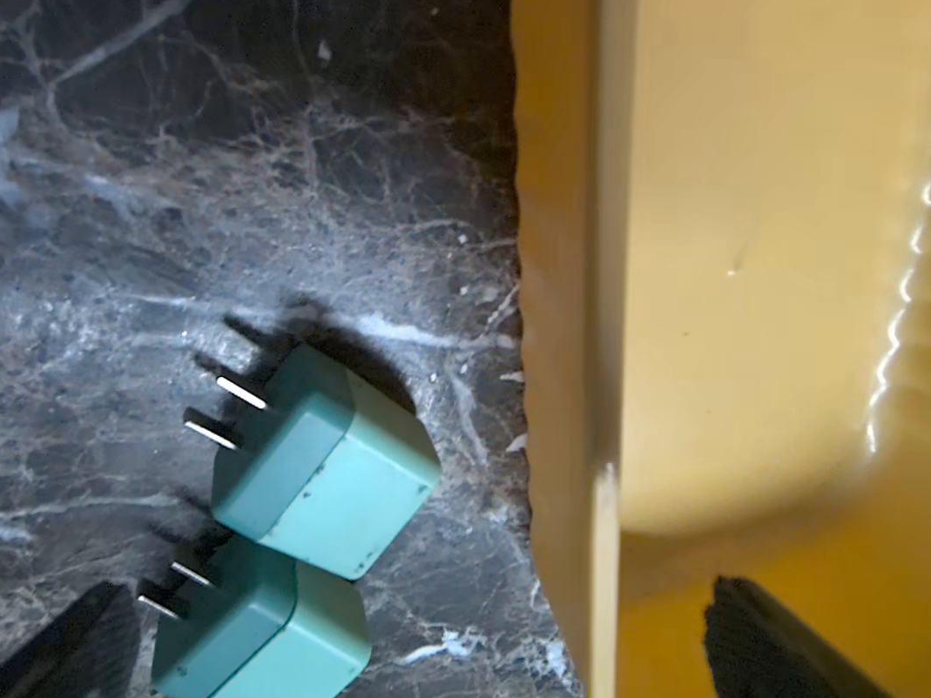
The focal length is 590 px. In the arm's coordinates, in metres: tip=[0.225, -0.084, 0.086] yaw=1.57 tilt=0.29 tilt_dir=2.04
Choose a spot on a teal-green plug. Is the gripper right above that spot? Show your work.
Teal-green plug: pixel (325, 472)
Going straight down, the gripper lands at: (361, 434)
Offset right in the picture ≈ -0.009 m
Offset up in the picture ≈ -0.009 m
Picture right, in the arm's axes = (cos(yaw), sin(yaw)) = (cos(1.57), sin(1.57)) = (0.001, 1.000)
Picture up, in the arm's axes = (-sin(yaw), cos(yaw)) = (-1.000, 0.001)
Move = offset right × picture right + offset up × picture up = -0.009 × (0.001, 1.000) + (-0.009) × (-1.000, 0.001) = (0.009, -0.009) m
Goal = tip + move = (0.225, -0.084) + (0.009, -0.009) = (0.234, -0.093) m
Length of the move = √(0.009² + (-0.009)²) = 0.013 m
Lined up (within 0.02 m)? 0.013 < 0.02, so yes
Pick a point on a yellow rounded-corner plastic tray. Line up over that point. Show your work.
Yellow rounded-corner plastic tray: pixel (888, 0)
Going straight down, the gripper lands at: (361, 434)
Offset right in the picture ≈ 0.152 m
Offset up in the picture ≈ 0.092 m
Picture right, in the arm's axes = (cos(yaw), sin(yaw)) = (cos(1.57), sin(1.57)) = (0.001, 1.000)
Picture up, in the arm's axes = (-sin(yaw), cos(yaw)) = (-1.000, 0.001)
Move = offset right × picture right + offset up × picture up = 0.152 × (0.001, 1.000) + 0.092 × (-1.000, 0.001) = (-0.092, 0.152) m
Goal = tip + move = (0.225, -0.084) + (-0.092, 0.152) = (0.133, 0.068) m
Length of the move = √((-0.092)² + 0.152²) = 0.178 m
Already lined up (within 0.02 m)? 0.178 ≥ 0.02, so no
